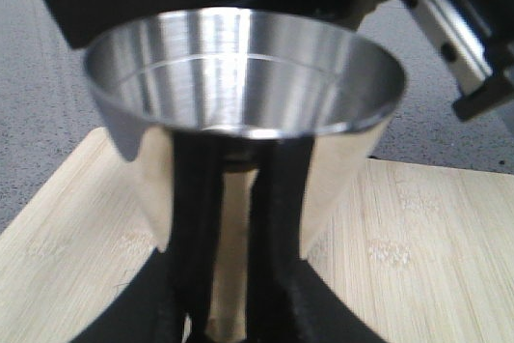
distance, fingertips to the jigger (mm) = 40
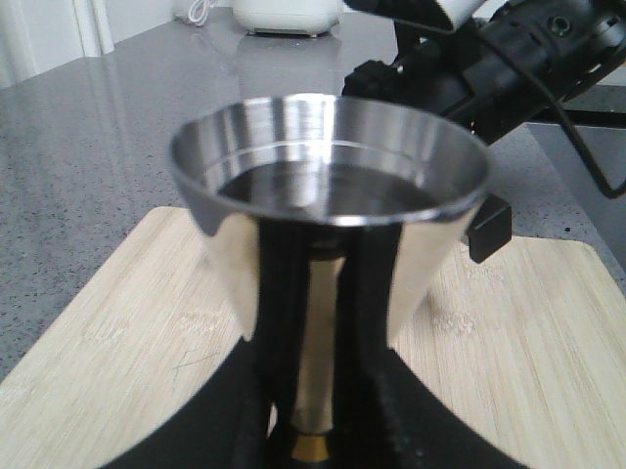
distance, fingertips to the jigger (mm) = 41
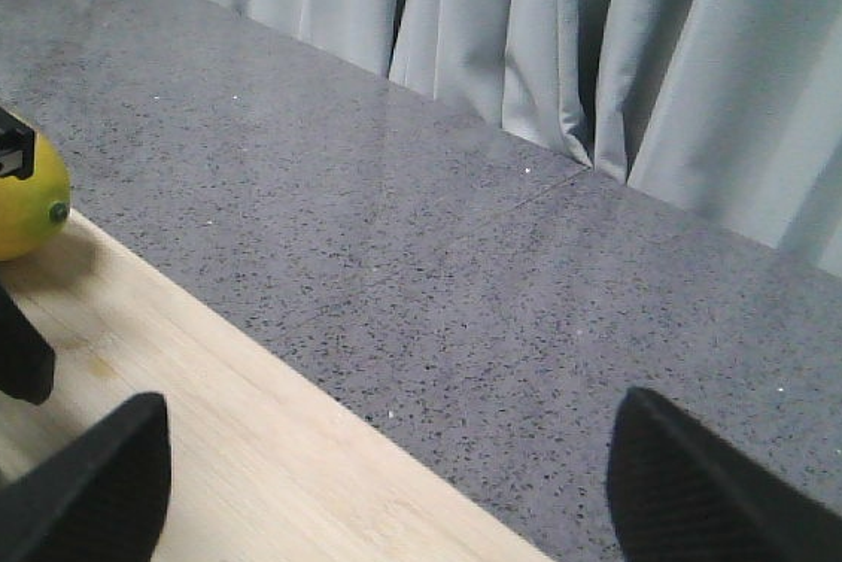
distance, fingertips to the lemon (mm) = 216
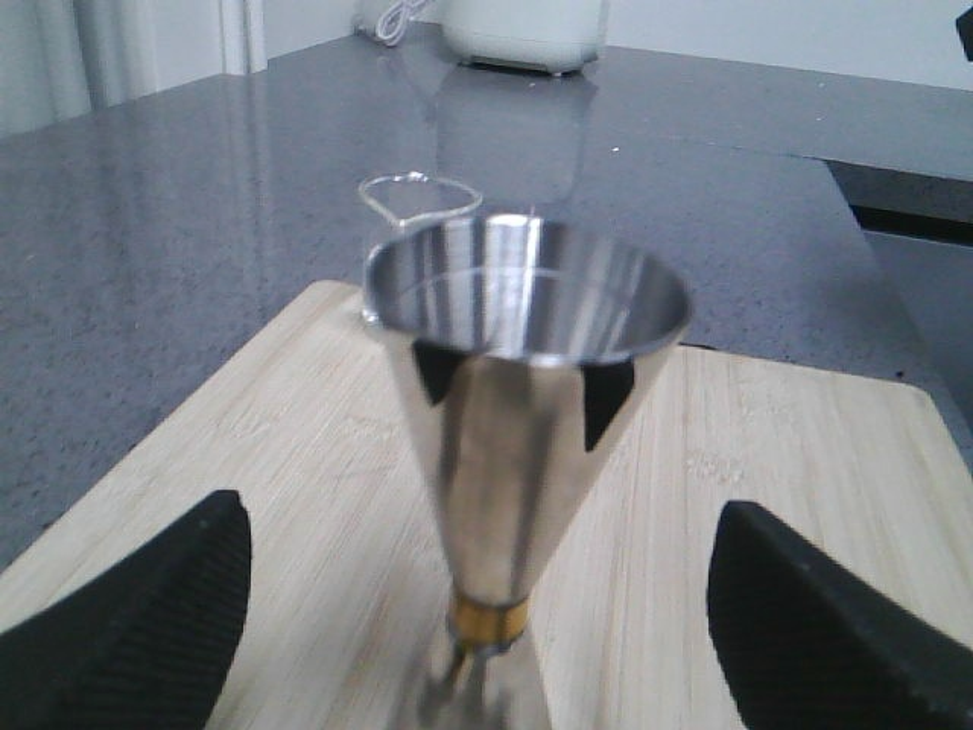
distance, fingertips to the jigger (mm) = 37
